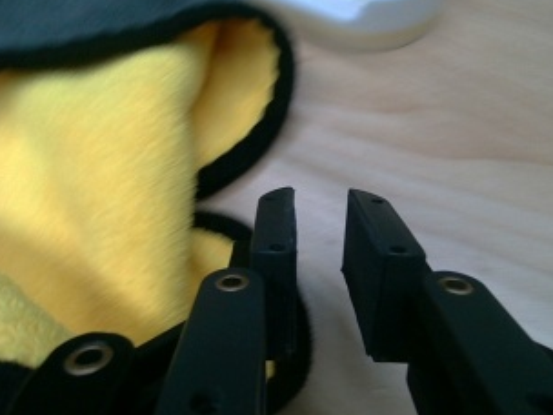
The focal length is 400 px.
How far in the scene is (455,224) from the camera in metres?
0.130

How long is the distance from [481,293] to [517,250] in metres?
0.070

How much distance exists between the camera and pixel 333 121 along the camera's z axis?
15.5 centimetres

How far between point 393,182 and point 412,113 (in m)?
0.033

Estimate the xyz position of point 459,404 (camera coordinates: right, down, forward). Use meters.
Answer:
(0.025, 0.027, 0.053)

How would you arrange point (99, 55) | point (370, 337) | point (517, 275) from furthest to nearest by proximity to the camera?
point (99, 55)
point (517, 275)
point (370, 337)

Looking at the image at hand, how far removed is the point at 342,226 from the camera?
134 millimetres

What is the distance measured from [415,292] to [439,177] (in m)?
0.079

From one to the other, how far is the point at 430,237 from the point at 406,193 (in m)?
0.018

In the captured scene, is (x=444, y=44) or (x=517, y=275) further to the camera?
(x=444, y=44)

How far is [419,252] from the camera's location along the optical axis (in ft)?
0.235

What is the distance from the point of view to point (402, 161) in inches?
5.65

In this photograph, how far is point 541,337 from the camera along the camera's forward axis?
11.1 centimetres

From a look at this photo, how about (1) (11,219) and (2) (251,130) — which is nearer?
(1) (11,219)

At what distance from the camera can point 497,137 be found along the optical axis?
0.473 ft

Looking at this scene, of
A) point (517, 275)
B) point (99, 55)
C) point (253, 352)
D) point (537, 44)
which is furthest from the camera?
point (537, 44)

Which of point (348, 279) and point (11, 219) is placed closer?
point (348, 279)

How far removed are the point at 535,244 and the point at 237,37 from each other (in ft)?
0.421

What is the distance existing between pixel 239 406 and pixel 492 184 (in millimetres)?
123

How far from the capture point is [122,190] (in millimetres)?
112

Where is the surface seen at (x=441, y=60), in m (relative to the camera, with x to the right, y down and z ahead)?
(0.070, -0.062, 0.165)

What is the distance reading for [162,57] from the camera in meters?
0.137

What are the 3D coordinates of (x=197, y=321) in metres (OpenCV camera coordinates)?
(-0.012, 0.017, 0.061)
